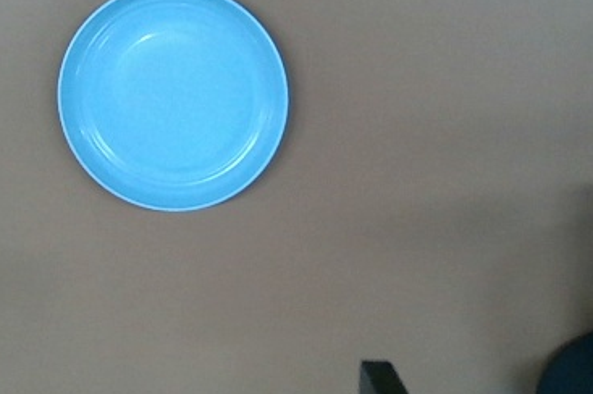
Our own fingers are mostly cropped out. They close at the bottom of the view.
If the gripper were to line up with the blue plate at (173,97), would it shift left or right? Use a full sentence.
=> The blue plate at (173,97) is positioned to the gripper's left.
Ignoring left-right and up-down, how far ahead of the fingers along the gripper's pointing direction is the blue plate at (173,97), in centimetres? Roughly is fine. Use a full sentence.
=> The axial distance from the jaws to the blue plate at (173,97) is 40 cm.
